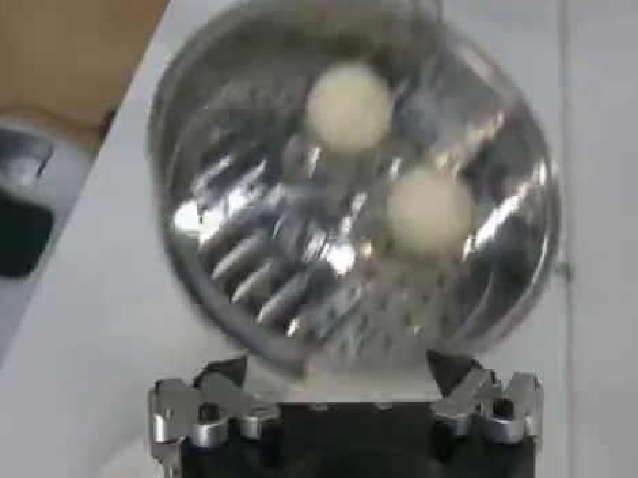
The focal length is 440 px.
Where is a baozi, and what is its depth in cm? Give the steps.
Position in the image: (349, 103)
Edge pixels: (318, 79), (382, 136)
Size in pixels = √((382 - 318)² + (136 - 79)²) = 86 px
True size ≈ 7.0 cm
Depth = focal length × true size / size in pixels = 440 × 7.0 / 86 = 35.8 cm
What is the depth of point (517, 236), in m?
0.329
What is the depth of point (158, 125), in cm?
28.9
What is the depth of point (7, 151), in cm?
101.9
